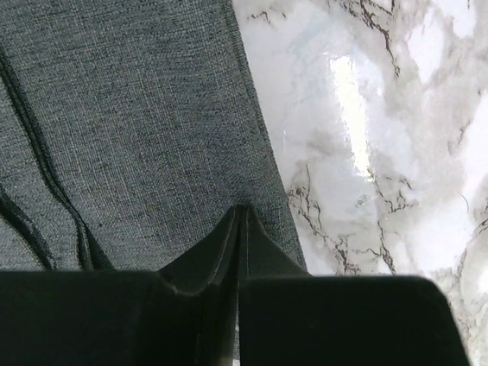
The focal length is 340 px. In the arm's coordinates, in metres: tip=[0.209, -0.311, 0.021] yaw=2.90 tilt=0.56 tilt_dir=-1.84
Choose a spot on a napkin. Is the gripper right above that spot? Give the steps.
Napkin: pixel (125, 91)
Going straight down, the gripper lands at: (241, 212)
Offset right in the image ~ -0.045 m
Offset up in the image ~ 0.053 m
Image right, in the arm's axes = (cos(yaw), sin(yaw)) = (cos(2.90), sin(2.90)) = (-0.971, 0.239)
Image up, in the arm's axes = (-sin(yaw), cos(yaw)) = (-0.239, -0.971)
Move = offset right * image right + offset up * image up = -0.045 * (-0.971, 0.239) + 0.053 * (-0.239, -0.971) = (0.031, -0.062) m
Target = tip + move = (0.209, -0.311) + (0.031, -0.062) = (0.240, -0.373) m
Length of the move = sqrt(0.031**2 + (-0.062)**2) = 0.069 m
Lined up (within 0.02 m)? 0.069 >= 0.02, so no
